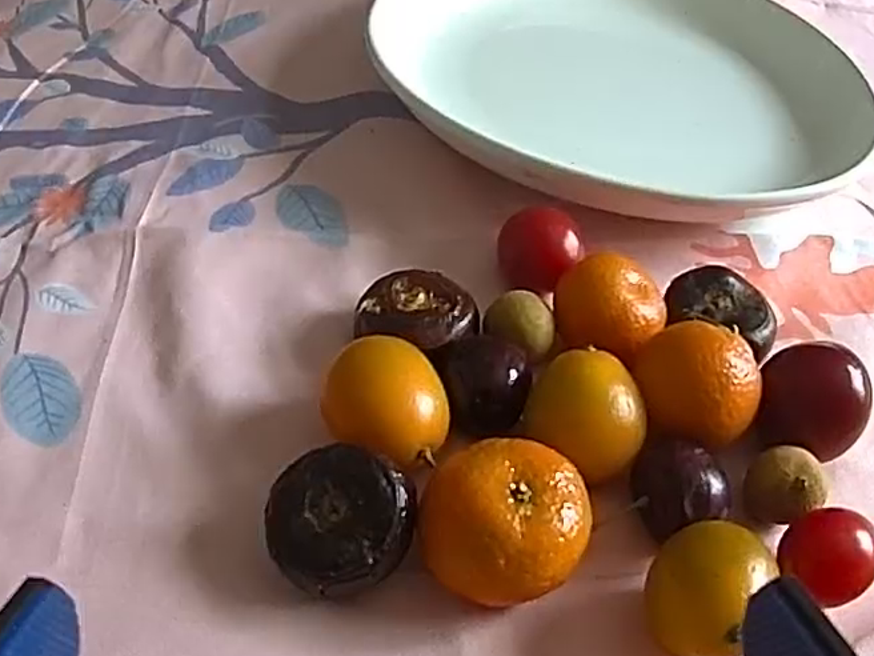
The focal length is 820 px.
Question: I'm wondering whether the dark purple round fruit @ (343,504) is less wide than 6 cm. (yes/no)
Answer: Yes.

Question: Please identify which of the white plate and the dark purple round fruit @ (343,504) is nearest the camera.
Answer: dark purple round fruit

